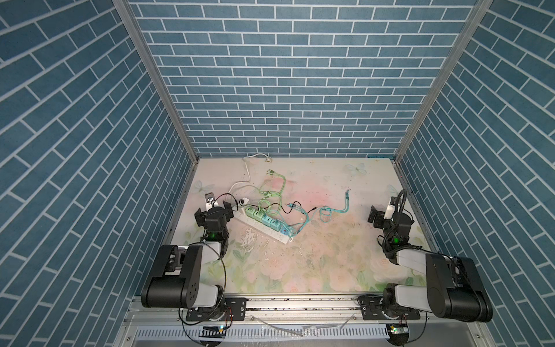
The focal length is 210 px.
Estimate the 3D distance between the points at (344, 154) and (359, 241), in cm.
54.4
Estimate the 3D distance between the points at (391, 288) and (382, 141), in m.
0.79
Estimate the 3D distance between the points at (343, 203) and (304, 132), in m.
0.42
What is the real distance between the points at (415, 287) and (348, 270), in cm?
30.7
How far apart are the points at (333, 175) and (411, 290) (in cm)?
67.0
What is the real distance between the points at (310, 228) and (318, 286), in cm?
24.2
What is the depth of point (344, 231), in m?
0.95
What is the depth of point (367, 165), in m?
1.22
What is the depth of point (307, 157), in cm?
124.9
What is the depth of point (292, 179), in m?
1.15
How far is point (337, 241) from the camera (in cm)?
92.4
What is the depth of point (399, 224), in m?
0.69
